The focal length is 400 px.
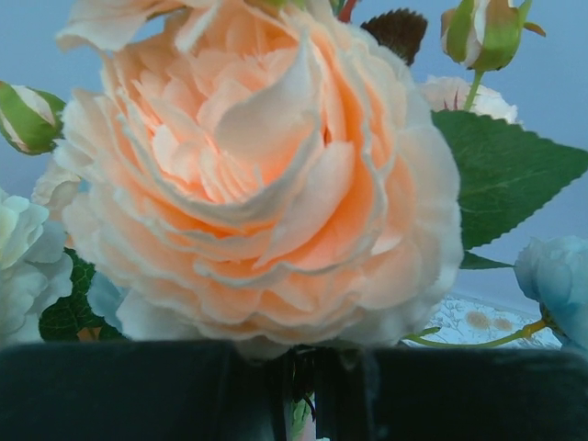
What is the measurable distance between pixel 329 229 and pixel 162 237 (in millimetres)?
29

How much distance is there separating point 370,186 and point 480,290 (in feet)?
2.269

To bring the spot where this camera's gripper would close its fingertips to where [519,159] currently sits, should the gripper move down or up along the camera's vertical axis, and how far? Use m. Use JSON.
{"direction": "up", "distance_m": 0.035}

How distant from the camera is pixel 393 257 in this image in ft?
0.221

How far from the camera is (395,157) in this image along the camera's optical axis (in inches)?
2.62

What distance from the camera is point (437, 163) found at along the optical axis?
0.068 meters

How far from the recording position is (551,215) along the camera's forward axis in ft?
1.805

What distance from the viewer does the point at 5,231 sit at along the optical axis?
0.122m

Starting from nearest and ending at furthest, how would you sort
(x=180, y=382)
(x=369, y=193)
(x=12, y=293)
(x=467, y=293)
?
(x=180, y=382)
(x=369, y=193)
(x=12, y=293)
(x=467, y=293)

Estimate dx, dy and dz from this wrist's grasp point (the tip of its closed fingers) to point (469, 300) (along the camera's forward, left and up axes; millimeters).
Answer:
(524, -301, -121)

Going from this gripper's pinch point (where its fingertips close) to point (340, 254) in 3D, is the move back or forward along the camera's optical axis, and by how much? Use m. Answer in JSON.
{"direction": "back", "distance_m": 0.082}

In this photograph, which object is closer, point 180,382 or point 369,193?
point 180,382

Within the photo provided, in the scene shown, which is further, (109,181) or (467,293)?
(467,293)

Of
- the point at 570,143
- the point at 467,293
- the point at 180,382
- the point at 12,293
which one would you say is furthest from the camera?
the point at 467,293

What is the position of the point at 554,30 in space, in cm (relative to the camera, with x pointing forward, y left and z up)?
(43.8, -30.1, 21.9)

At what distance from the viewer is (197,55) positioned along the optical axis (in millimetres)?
71

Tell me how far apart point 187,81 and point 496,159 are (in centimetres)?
6.9

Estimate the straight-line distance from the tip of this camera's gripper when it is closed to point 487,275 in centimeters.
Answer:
59.8

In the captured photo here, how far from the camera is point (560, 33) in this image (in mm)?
436

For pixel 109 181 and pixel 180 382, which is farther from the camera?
pixel 109 181

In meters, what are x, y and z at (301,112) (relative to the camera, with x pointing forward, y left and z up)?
(0.066, -0.001, 0.018)

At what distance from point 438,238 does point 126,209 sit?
54mm

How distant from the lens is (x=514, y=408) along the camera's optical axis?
2.9 cm

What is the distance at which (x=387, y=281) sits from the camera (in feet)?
0.219

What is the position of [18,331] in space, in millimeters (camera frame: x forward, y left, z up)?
(127, 86, -35)

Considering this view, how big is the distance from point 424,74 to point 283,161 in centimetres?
52.6
